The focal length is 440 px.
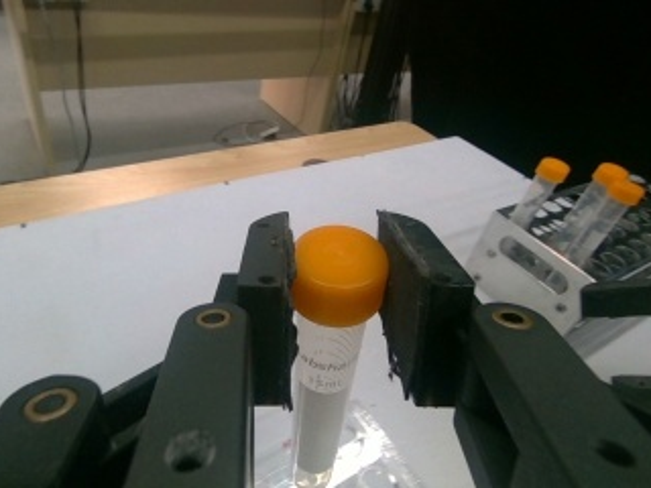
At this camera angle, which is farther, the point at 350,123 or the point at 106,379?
the point at 350,123

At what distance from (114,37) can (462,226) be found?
1325 millimetres

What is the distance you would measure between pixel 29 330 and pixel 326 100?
1.818 m

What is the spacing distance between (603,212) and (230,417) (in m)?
0.386

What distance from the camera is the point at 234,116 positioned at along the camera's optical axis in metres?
2.204

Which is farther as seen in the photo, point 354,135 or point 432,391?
point 354,135

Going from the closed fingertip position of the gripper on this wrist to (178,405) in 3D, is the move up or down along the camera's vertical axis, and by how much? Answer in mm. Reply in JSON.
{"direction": "down", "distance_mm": 18}

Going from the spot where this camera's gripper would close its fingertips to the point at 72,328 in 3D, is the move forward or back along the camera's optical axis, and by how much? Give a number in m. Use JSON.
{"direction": "forward", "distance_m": 0.185}

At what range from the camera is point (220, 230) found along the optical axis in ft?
1.356

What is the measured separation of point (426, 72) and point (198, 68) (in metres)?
0.799

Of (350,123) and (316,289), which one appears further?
(350,123)

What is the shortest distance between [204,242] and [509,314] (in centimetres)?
34.8

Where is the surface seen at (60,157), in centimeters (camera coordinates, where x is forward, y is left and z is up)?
(158.0, 100.0, 32.6)

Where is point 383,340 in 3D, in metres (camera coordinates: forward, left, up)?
(0.350, -0.044, -0.075)

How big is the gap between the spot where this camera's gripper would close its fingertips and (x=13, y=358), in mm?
267

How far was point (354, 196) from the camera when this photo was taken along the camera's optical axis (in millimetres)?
511

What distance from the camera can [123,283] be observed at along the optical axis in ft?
1.110

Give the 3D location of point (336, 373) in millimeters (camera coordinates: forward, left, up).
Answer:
(115, -3, -33)

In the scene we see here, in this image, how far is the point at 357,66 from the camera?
6.210 feet

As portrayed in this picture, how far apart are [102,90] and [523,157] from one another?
6.438 feet

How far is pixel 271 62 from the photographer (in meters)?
1.697

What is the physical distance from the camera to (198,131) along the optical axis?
2013 mm

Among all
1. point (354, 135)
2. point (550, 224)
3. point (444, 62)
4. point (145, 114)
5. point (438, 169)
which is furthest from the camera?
point (145, 114)

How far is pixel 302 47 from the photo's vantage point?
172.8 cm

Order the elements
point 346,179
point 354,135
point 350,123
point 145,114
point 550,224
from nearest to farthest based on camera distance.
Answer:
1. point 550,224
2. point 346,179
3. point 354,135
4. point 350,123
5. point 145,114

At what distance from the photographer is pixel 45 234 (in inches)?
14.24

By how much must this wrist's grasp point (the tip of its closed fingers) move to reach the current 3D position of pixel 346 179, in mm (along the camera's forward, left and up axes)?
(423, -24, 79)
